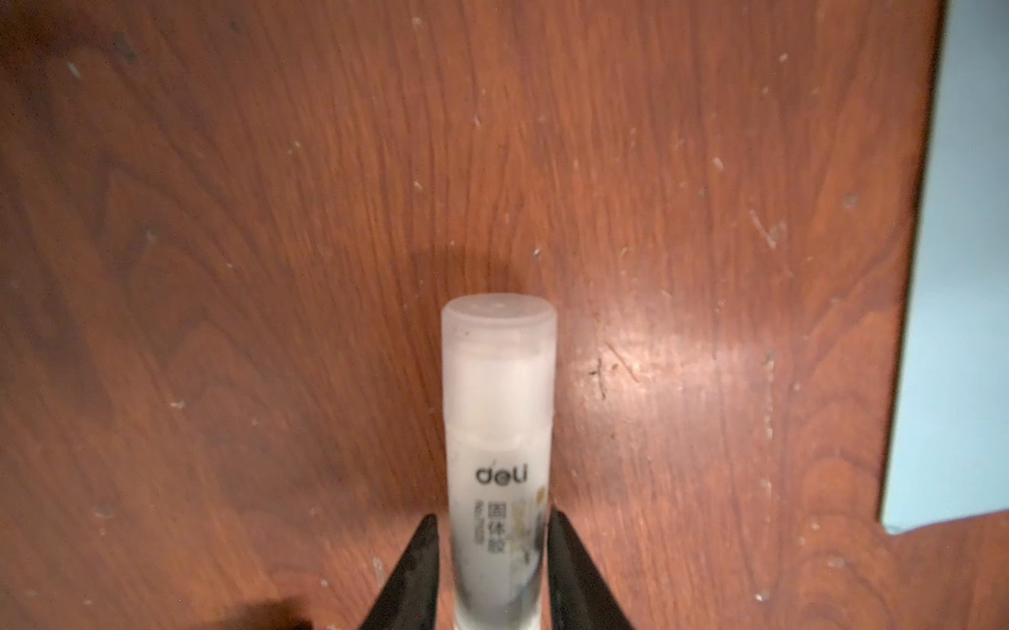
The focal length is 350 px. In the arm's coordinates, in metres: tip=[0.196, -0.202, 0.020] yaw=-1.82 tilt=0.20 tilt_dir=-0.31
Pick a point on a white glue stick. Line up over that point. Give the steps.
White glue stick: at (499, 329)
Spot straight below the gripper: (492, 534)
Gap right in the picture ≈ 0.001 m
Gap up in the picture ≈ 0.054 m
Picture right, in the arm's axes = (cos(yaw), sin(yaw)) = (cos(-1.82), sin(-1.82)) = (-0.247, -0.969)
Picture up, in the arm's axes = (-sin(yaw), cos(yaw)) = (0.969, -0.247)
Move = gap right · picture right + gap up · picture up = 0.001 · (-0.247, -0.969) + 0.054 · (0.969, -0.247) = (0.052, -0.014) m
Goal = tip + move = (0.196, -0.202) + (0.052, -0.014) = (0.248, -0.216) m
Distance to move = √(0.052² + (-0.014)²) = 0.054 m
Already lined up (within 0.02 m)? 0.054 ≥ 0.02, so no
